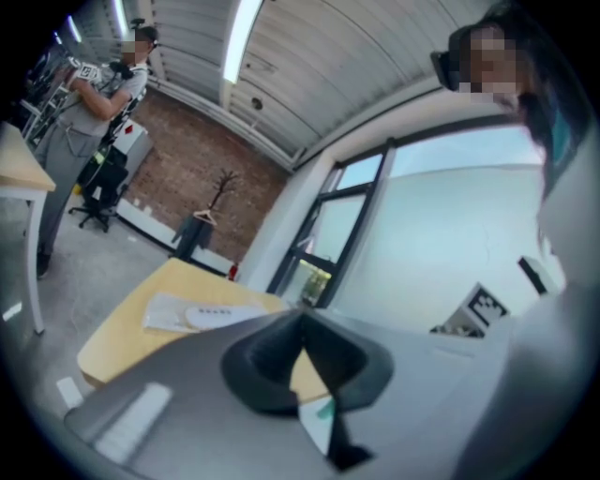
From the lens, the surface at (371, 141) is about 1.38 metres away.
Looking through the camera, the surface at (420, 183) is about 0.86 metres away.
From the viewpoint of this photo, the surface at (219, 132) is 2.08 metres away.
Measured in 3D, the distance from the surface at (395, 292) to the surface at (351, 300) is 0.32 metres.
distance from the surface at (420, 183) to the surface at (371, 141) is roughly 0.92 metres
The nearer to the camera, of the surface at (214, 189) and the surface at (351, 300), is the surface at (351, 300).
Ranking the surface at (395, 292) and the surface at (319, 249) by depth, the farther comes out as the surface at (319, 249).
